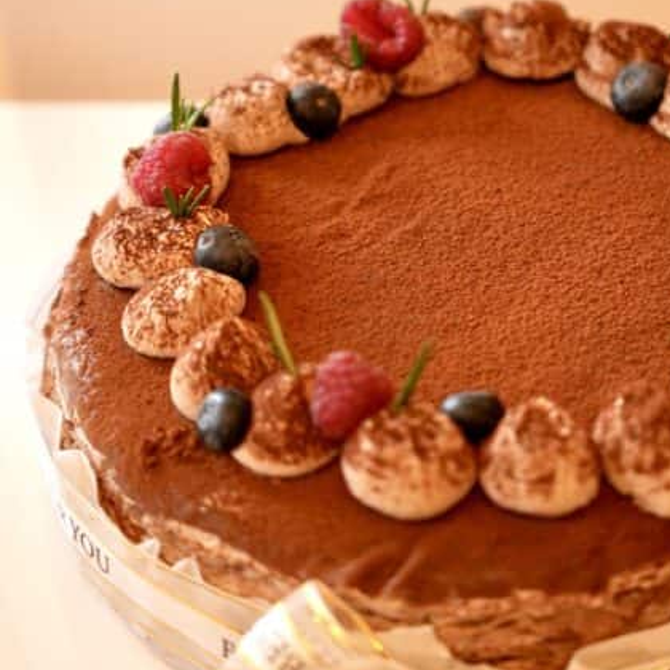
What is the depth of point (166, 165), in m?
0.691
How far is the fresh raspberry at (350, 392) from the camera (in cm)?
64.0
